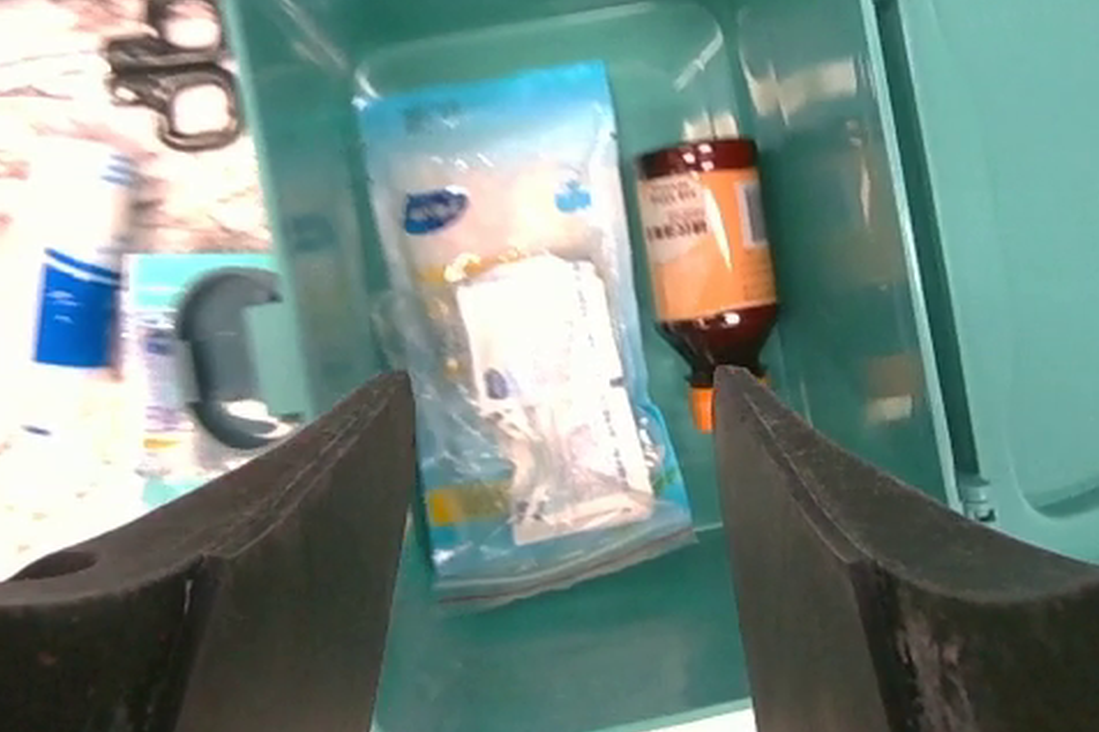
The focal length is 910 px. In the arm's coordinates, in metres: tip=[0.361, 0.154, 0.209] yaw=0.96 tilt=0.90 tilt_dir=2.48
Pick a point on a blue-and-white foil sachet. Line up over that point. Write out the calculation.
Blue-and-white foil sachet: at (488, 229)
Going straight down, the gripper lands at: (546, 339)
Offset right in the picture: about -0.021 m
Offset up in the picture: about 0.039 m
Picture right, in the arm's axes = (cos(yaw), sin(yaw)) = (cos(0.96), sin(0.96)) = (0.574, 0.819)
Picture up, in the arm's axes = (-sin(yaw), cos(yaw)) = (-0.819, 0.574)
Move = offset right * picture right + offset up * picture up = -0.021 * (0.574, 0.819) + 0.039 * (-0.819, 0.574) = (-0.044, 0.005) m
Target = tip + move = (0.361, 0.154) + (-0.044, 0.005) = (0.317, 0.159) m
Length of the move = sqrt((-0.044)^2 + 0.005^2) = 0.044 m
Lined up before moving (within 0.02 m)? 0.044 >= 0.02, so no
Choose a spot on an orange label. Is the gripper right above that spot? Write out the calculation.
Orange label: at (703, 264)
Going straight down, the gripper lands at: (546, 339)
Offset right in the picture: about 0.052 m
Offset up in the picture: about 0.025 m
Picture right, in the arm's axes = (cos(yaw), sin(yaw)) = (cos(0.96), sin(0.96)) = (0.574, 0.819)
Picture up, in the arm's axes = (-sin(yaw), cos(yaw)) = (-0.819, 0.574)
Move = offset right * picture right + offset up * picture up = 0.052 * (0.574, 0.819) + 0.025 * (-0.819, 0.574) = (0.009, 0.057) m
Target = tip + move = (0.361, 0.154) + (0.009, 0.057) = (0.370, 0.211) m
Length of the move = sqrt(0.009^2 + 0.057^2) = 0.058 m
Lined up (within 0.02 m)? 0.058 >= 0.02, so no
